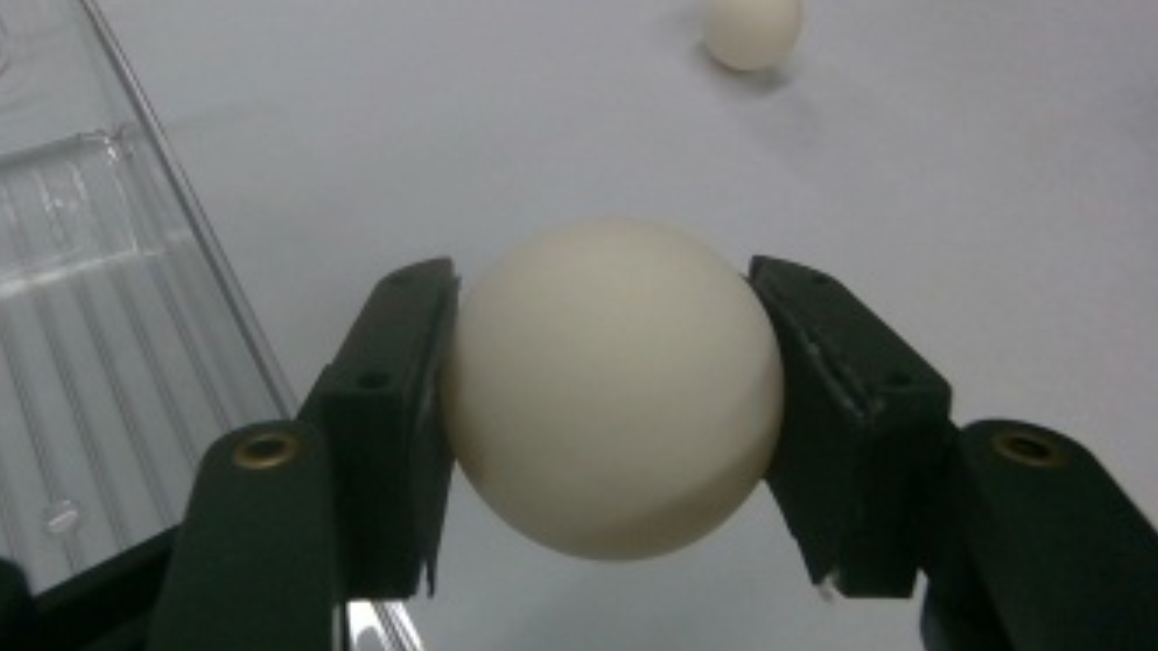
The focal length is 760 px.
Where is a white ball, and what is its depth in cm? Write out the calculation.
Position in the image: (753, 15)
Edge pixels: (704, 19), (802, 19)
Apparent span = 802 - 704 = 98 px
Physical span: about 3.7 cm
Depth = focal length * physical span / apparent span = 760 * 3.7 / 98 = 28.7 cm
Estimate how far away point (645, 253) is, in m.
0.07
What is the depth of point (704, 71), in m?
0.31
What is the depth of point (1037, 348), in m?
0.25
